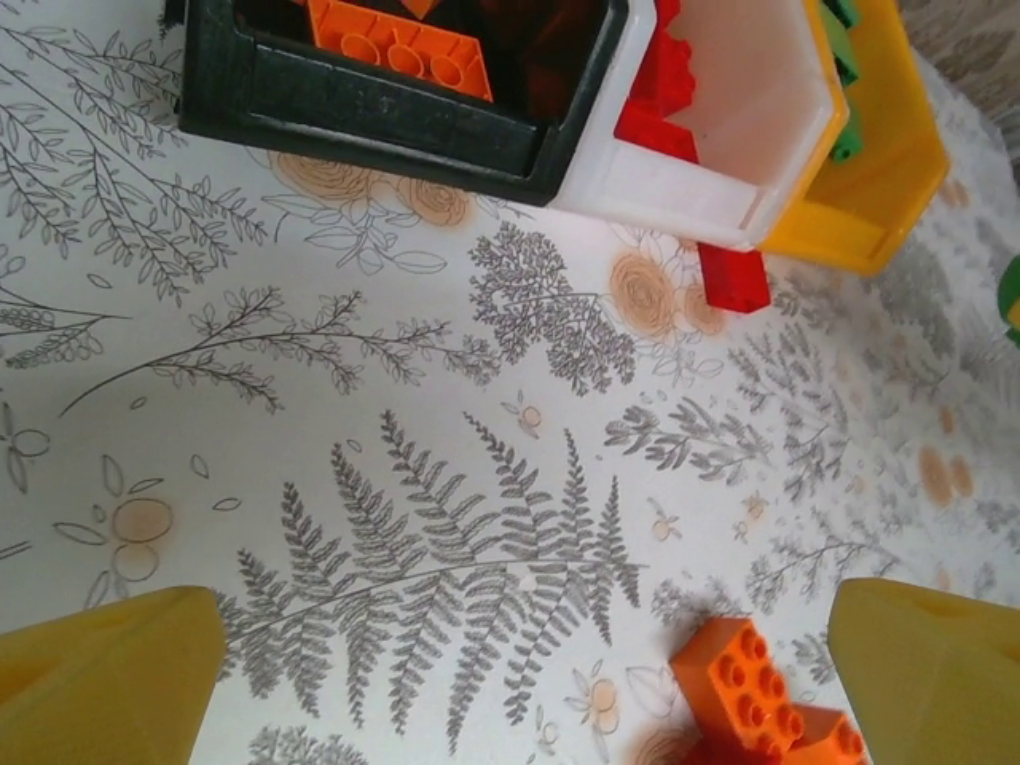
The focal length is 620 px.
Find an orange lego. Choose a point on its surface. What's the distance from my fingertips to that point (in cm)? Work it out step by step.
Where the fingertips would meet: at (527, 610), depth ≈ 9.4 cm
Orange lego: at (730, 684), depth ≈ 21.8 cm
Forward = object depth - fingertip depth = 21.8 - 9.4 = 12.4 cm
Right of the fingertips ≈ 7.4 cm
Down from the fingertips ≈ 7.2 cm
Straight-line distance = √(forward² + right² + down²) = √(12.4² + 7.4² + 7.2²) = 16.1 cm
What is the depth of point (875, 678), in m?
0.08
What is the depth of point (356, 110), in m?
0.17
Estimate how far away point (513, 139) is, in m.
0.20
